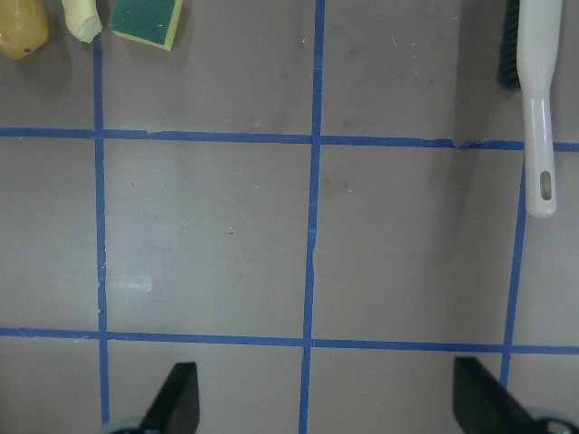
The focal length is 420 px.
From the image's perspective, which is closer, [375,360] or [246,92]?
[246,92]

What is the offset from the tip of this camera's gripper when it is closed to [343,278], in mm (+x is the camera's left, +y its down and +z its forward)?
(-49, 13, 332)

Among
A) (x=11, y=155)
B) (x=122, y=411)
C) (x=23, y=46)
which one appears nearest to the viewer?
(x=23, y=46)

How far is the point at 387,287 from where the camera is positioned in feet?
1.618

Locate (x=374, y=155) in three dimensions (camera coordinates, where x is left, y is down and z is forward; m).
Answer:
(-0.094, -0.070, 0.473)

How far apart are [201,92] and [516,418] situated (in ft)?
1.430

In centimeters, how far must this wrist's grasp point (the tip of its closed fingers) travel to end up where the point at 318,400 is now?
39.1

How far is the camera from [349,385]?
1.675 feet

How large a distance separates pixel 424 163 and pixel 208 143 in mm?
245

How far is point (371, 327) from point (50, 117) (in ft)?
1.451

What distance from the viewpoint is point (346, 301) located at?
0.496 metres

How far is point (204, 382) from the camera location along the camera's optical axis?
513 mm

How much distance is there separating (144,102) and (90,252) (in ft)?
0.609

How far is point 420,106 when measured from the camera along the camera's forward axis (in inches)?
18.31

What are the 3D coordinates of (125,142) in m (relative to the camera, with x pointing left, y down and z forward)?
(0.188, -0.086, 0.475)

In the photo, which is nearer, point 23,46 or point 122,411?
point 23,46

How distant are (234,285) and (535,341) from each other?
364 millimetres

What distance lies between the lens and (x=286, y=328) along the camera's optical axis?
1.647 feet

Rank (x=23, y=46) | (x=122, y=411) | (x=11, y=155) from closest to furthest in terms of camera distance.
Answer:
(x=23, y=46)
(x=11, y=155)
(x=122, y=411)

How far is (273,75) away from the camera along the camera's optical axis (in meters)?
0.463

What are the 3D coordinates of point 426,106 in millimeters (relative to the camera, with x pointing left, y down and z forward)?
(-150, -124, 465)

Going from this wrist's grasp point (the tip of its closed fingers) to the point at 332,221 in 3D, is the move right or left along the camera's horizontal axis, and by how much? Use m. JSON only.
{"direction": "right", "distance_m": 0.036}

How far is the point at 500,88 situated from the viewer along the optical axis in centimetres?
46.1

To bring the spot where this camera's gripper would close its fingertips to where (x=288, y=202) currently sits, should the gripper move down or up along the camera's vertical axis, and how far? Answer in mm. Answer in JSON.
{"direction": "up", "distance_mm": 77}

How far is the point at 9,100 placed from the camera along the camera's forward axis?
0.472 meters

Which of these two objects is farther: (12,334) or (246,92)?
(12,334)

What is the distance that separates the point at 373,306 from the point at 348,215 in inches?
4.42
